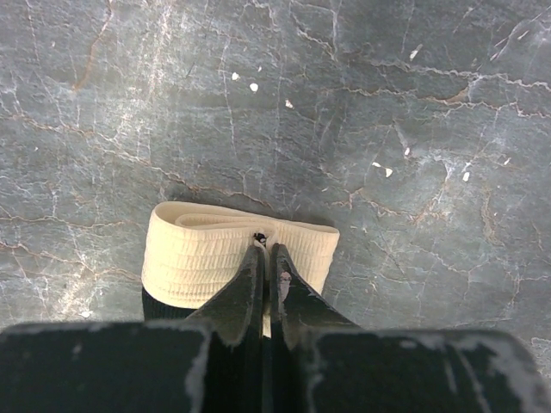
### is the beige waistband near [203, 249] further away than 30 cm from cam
nope

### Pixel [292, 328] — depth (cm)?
7.2 cm

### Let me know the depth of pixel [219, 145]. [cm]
13.9 cm

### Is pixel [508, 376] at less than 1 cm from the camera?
nope

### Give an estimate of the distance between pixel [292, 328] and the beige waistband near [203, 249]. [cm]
7.6 cm

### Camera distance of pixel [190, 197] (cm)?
14.8 cm

